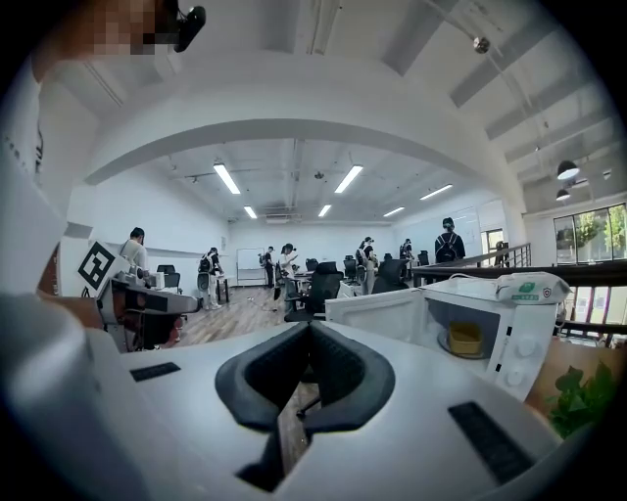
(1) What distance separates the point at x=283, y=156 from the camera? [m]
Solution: 2.96m
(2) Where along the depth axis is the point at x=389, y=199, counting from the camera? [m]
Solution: 5.32m
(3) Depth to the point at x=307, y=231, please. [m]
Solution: 5.41m
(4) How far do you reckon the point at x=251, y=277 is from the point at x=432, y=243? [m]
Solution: 6.47m
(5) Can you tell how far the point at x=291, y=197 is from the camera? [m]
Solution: 5.03m
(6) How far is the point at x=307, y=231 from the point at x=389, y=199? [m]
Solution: 3.50m
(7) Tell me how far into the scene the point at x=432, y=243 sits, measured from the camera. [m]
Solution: 4.20m
